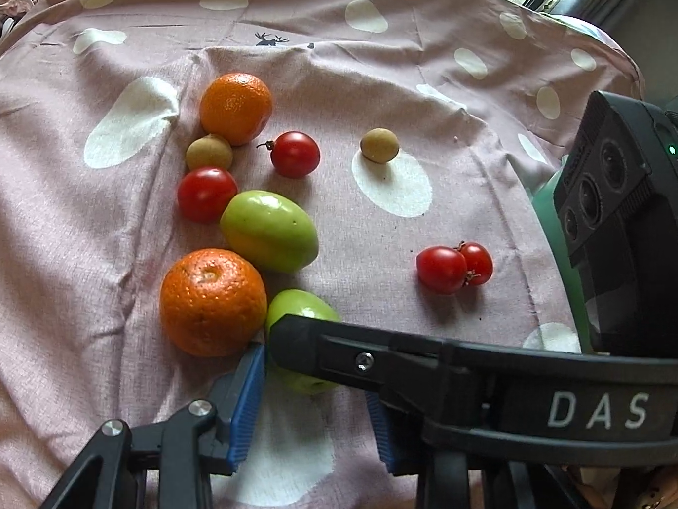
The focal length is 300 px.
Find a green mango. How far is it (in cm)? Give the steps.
Position in the image: (263, 225)
Edge pixels: (230, 203), (312, 261)
Apparent span = sqrt((312 - 230)**2 + (261 - 203)**2) = 100 px
True span ~ 4.5 cm
Depth = focal length * true span / apparent span = 300 * 4.5 / 100 = 13.5 cm
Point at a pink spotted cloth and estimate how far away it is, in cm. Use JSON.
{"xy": [94, 239], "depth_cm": 10.0}
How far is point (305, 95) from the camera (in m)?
0.197
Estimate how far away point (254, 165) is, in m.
0.174
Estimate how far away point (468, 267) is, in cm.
17.0
